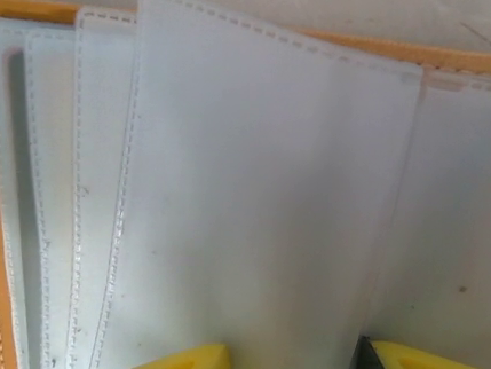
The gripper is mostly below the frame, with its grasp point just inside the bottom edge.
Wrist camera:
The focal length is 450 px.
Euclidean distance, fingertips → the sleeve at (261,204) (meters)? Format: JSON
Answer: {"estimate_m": 0.038}
